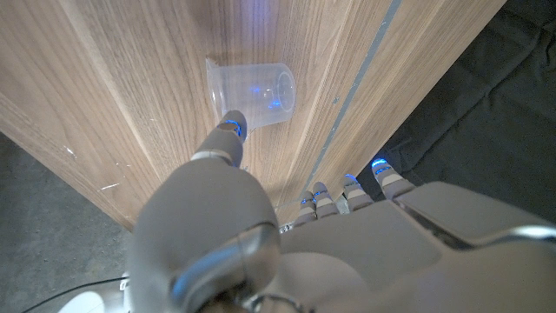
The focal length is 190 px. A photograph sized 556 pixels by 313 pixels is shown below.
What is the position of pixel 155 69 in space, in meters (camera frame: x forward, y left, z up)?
(0.211, 0.135, 0.097)

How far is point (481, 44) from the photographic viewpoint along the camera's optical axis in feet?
1.419

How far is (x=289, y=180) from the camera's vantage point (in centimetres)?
55.1

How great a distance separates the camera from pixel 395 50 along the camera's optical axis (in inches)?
12.90

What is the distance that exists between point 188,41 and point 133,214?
13.62 inches

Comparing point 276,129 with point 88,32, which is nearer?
point 88,32

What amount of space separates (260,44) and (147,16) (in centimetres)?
11.4

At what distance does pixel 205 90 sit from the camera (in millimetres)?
251

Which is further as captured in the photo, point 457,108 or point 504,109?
point 457,108

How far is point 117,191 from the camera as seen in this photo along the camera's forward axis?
1.068 feet

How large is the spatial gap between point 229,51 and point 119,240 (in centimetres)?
89.3

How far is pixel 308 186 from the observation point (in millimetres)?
642

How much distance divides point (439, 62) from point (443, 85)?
0.503ft

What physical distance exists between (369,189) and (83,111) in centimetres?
89.4

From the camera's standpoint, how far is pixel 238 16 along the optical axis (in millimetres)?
203

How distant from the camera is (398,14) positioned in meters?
0.276

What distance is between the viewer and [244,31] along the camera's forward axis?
21.7cm

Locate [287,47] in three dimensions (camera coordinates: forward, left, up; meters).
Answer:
(0.249, -0.011, 0.141)

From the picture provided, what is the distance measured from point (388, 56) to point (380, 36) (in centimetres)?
5.1

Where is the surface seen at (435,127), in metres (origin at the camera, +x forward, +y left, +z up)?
(0.556, -0.453, 0.103)

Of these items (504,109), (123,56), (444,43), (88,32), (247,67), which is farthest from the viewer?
(504,109)

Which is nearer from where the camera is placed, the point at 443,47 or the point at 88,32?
the point at 88,32

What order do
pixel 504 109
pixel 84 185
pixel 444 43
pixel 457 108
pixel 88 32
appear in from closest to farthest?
pixel 88 32
pixel 84 185
pixel 444 43
pixel 504 109
pixel 457 108
